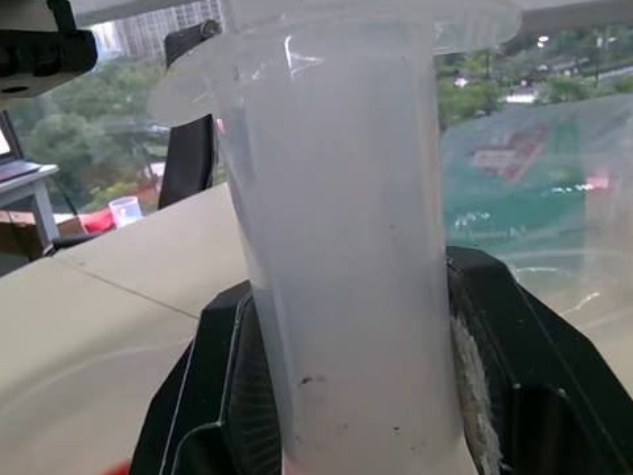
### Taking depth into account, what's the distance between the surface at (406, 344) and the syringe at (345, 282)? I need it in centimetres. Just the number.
1.4

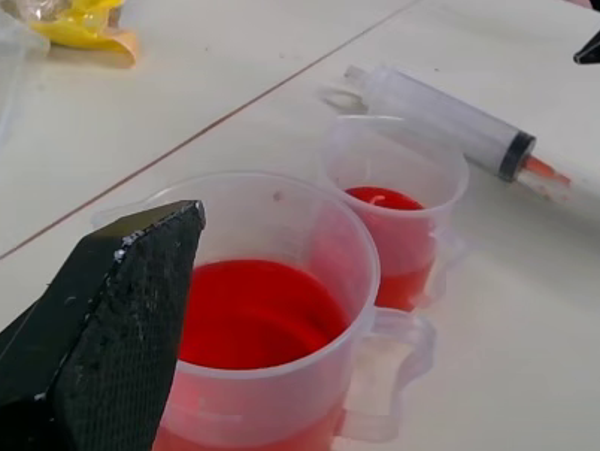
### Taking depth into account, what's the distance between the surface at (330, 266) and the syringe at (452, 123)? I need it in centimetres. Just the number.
21.9

